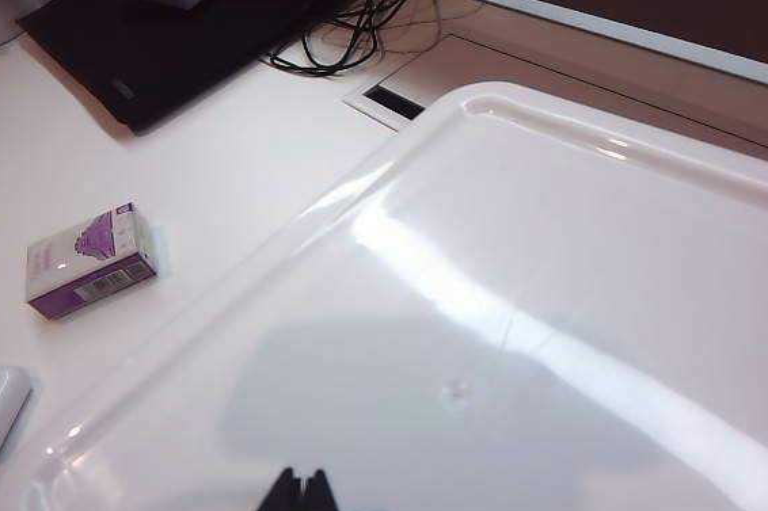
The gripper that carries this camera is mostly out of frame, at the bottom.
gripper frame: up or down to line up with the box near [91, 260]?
Down

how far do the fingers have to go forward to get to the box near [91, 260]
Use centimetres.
26.6 cm

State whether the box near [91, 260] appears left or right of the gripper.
Left

